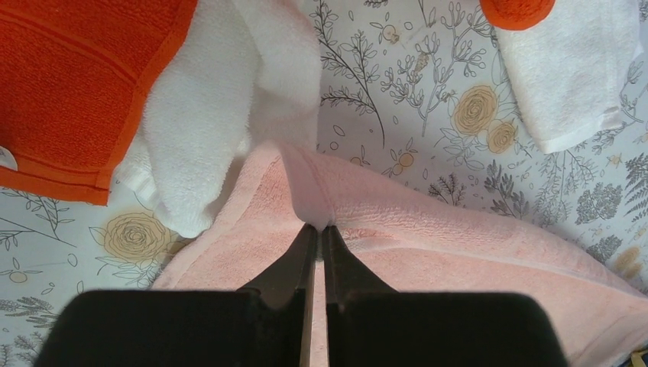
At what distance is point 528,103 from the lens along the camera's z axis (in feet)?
0.81

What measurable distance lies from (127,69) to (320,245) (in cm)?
11.6

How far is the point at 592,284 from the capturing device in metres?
0.41

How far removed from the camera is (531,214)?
0.33 m

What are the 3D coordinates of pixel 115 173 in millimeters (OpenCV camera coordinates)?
(-129, -8, 200)

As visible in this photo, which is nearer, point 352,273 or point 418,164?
point 352,273

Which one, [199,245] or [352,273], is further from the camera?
[199,245]

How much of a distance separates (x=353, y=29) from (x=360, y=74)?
28 mm

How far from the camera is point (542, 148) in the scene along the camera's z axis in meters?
0.27

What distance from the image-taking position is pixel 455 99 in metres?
0.25

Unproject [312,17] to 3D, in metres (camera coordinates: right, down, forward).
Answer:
(-0.008, -0.099, 0.192)

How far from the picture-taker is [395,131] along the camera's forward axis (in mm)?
243

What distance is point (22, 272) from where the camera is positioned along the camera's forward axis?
0.698ft

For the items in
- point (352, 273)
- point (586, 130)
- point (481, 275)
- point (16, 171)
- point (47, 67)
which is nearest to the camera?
point (352, 273)

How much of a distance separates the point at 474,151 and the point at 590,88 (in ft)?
0.30

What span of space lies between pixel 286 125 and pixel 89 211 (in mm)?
138

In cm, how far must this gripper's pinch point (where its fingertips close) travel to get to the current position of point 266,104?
7.7

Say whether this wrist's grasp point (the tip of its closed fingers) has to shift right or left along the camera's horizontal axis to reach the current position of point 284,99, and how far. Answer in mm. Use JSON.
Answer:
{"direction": "left", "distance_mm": 20}

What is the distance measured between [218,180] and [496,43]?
0.21 metres

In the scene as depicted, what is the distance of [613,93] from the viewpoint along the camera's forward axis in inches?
9.64

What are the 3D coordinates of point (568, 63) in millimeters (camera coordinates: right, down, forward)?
(176, -89, 235)

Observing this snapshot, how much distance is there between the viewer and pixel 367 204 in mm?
164

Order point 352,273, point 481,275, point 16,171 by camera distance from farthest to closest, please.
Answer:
1. point 481,275
2. point 16,171
3. point 352,273

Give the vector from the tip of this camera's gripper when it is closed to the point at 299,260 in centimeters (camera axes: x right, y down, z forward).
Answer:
(-0.5, 0.2, -5.1)

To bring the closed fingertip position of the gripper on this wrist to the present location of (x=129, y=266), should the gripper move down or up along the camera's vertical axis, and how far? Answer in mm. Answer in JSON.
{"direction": "down", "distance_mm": 37}

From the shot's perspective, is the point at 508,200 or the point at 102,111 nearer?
the point at 102,111

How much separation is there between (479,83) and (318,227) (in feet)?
0.61
